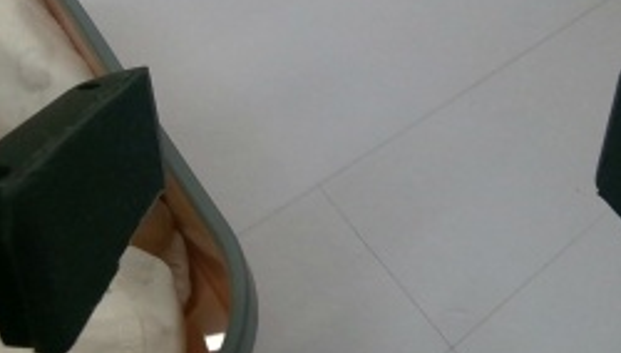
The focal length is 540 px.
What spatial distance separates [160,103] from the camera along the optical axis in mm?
279

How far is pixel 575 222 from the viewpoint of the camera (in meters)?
0.24

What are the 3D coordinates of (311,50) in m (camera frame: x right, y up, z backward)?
(0.001, 0.070, -0.297)

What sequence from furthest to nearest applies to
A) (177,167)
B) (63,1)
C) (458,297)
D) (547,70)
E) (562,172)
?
(547,70), (562,172), (458,297), (63,1), (177,167)

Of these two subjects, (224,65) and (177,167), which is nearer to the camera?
(177,167)

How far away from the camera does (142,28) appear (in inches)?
12.04

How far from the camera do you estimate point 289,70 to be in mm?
290

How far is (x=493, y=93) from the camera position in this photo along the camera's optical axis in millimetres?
281

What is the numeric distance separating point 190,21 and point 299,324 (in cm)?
18.4

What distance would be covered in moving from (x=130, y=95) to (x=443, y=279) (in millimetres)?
176

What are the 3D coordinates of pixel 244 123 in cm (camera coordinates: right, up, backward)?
(-3.3, 2.7, -27.2)

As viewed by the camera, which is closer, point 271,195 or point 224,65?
point 271,195

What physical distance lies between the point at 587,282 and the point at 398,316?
8.5cm

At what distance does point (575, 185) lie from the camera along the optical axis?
25.3 cm

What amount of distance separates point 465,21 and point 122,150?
266 mm

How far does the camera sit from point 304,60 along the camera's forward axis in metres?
0.29

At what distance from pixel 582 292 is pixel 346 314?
0.335 ft

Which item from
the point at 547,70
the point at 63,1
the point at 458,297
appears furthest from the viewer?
the point at 547,70

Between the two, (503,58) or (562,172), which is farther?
(503,58)

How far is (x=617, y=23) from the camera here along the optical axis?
1.002ft

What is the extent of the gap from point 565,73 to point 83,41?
241 mm

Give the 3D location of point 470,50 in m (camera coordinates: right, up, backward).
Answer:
(0.091, 0.071, -0.295)

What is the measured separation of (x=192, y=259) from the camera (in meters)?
0.22
